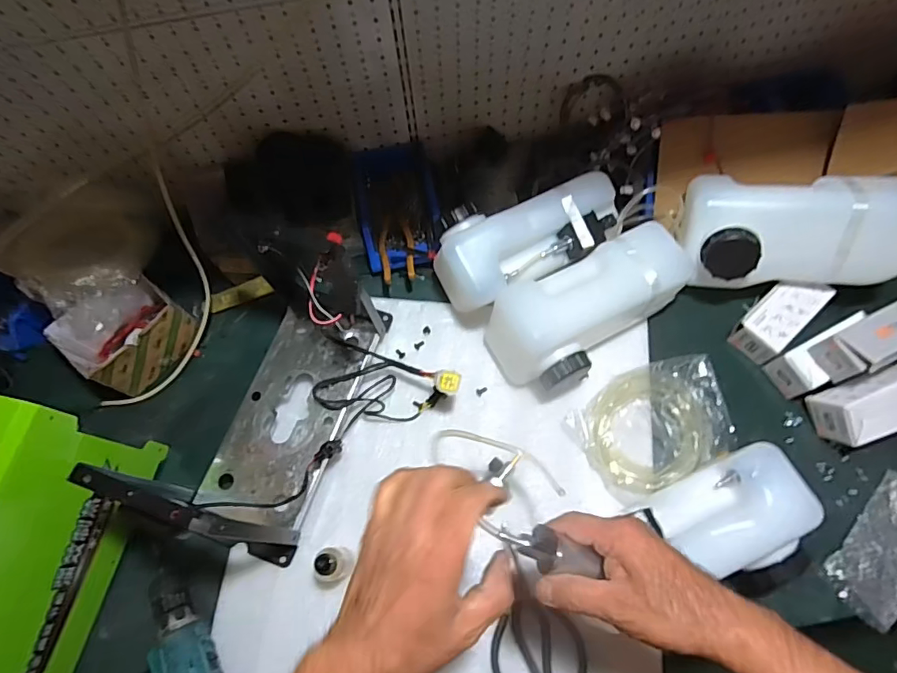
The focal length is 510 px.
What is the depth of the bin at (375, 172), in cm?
76.7
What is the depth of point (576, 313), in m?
0.609
